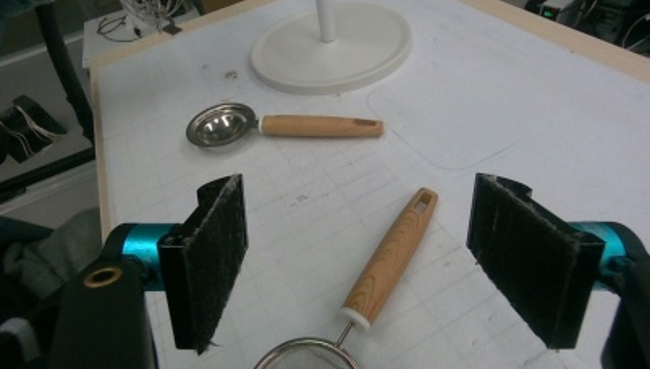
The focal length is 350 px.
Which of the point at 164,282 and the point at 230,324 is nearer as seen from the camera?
the point at 164,282

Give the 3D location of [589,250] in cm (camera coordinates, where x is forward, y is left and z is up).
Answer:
(6.5, -4.9, -1.2)

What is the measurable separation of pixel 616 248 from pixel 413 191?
0.222 meters

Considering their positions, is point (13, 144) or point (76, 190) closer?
point (76, 190)

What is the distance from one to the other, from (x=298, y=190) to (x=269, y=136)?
8.3 cm

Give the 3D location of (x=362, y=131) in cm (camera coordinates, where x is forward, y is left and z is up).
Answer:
(33.3, -3.6, 5.0)

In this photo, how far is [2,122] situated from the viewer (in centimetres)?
146.3

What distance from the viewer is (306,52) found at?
1.455 ft

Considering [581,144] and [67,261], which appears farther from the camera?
[67,261]

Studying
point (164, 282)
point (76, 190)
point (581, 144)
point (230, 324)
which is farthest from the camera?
point (76, 190)

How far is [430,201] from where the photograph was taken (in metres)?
0.267

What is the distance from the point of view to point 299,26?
493mm

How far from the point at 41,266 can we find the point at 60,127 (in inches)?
63.41

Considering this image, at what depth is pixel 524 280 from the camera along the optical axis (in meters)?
0.081

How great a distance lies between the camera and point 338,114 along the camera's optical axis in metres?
0.371

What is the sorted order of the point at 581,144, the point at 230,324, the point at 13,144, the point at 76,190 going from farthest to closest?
the point at 13,144 → the point at 76,190 → the point at 581,144 → the point at 230,324

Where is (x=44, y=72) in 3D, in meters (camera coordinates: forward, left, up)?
(2.077, 1.685, 0.676)

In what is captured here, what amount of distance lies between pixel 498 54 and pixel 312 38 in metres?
0.229

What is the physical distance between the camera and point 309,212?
0.961ft

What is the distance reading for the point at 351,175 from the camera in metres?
0.313

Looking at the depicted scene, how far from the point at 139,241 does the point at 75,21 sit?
9.831ft

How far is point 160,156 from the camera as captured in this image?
37.0 centimetres

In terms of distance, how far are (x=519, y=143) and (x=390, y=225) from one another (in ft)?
0.470
